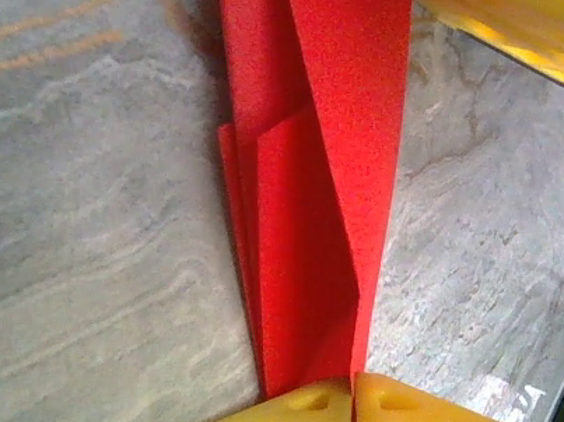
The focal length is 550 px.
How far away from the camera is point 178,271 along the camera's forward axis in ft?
0.23

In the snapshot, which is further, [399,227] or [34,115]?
[399,227]

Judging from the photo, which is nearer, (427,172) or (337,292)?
(337,292)

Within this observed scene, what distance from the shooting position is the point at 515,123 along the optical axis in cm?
14.8

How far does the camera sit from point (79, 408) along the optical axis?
0.06m

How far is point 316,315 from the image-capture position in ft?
0.29

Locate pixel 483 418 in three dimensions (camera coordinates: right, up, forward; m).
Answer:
(0.027, -0.028, 0.071)

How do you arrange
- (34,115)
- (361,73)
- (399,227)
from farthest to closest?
(399,227) → (361,73) → (34,115)

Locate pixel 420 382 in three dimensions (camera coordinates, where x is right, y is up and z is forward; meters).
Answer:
(0.035, -0.043, 0.135)

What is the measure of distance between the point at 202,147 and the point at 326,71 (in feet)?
0.07

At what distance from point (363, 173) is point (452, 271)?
0.06m

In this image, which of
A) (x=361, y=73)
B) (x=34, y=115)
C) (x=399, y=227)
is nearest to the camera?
(x=34, y=115)

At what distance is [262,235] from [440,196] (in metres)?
0.06

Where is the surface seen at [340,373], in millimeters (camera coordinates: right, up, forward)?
(10, -27, 90)

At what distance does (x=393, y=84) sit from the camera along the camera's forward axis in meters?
0.09

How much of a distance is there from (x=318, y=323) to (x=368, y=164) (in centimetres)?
2.7

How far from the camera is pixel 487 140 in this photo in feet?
0.44

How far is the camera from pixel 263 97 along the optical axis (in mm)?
70

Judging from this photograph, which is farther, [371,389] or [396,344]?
[396,344]

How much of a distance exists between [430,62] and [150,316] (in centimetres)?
7.2

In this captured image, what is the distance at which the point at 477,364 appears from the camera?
0.544ft

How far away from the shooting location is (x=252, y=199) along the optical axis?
73mm

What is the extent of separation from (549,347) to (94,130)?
241 mm
